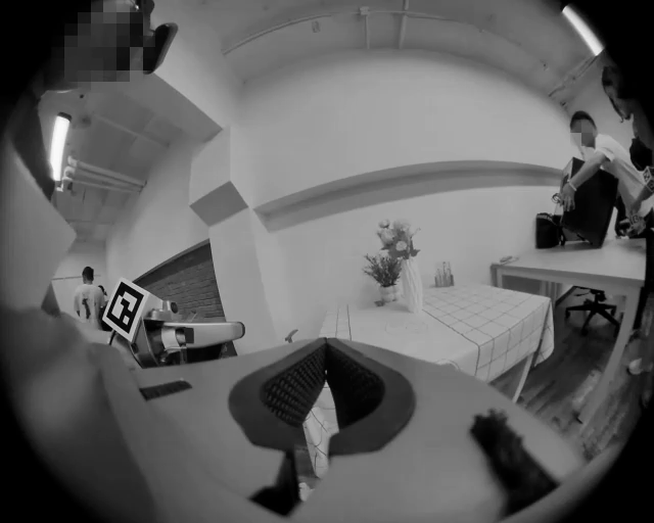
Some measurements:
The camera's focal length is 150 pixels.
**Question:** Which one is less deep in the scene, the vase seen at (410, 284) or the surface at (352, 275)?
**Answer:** the vase seen at (410, 284)

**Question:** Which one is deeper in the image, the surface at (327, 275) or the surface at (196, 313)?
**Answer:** the surface at (196, 313)

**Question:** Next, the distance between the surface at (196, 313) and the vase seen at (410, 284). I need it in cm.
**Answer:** approximately 185.4 cm

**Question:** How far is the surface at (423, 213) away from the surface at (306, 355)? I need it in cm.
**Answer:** approximately 109.9 cm

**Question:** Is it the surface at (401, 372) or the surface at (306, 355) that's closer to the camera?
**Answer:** the surface at (401, 372)

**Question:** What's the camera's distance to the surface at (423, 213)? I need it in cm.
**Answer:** approximately 90.6 cm

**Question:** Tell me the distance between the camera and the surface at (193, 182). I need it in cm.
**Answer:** approximately 80.3 cm

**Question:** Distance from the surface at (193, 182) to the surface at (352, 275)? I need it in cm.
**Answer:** approximately 128.6 cm

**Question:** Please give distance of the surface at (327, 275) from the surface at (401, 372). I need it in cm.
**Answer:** approximately 95.7 cm

